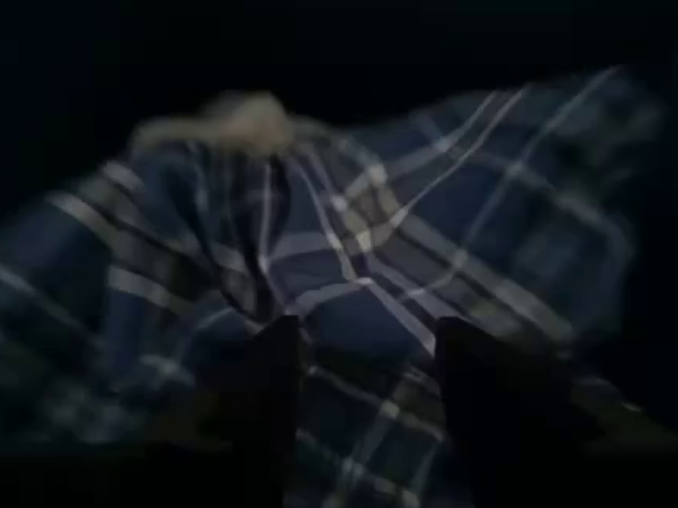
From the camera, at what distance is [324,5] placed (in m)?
0.206

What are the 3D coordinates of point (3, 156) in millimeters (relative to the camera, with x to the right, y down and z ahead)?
(-127, -37, 187)

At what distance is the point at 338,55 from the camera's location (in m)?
0.217

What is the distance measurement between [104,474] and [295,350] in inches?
2.25

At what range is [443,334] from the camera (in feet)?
0.333

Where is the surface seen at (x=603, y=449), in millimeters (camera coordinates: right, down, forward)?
(29, 22, 57)

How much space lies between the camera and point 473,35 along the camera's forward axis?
0.639ft

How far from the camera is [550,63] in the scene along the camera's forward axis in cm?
19.3

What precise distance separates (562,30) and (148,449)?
0.656 feet

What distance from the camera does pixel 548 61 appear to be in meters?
0.192

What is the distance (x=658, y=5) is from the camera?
170mm

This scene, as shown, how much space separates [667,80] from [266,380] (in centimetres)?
17.5

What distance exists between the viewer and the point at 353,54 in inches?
8.45

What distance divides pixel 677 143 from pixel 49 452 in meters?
0.189

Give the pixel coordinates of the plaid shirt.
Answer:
(366, 262)
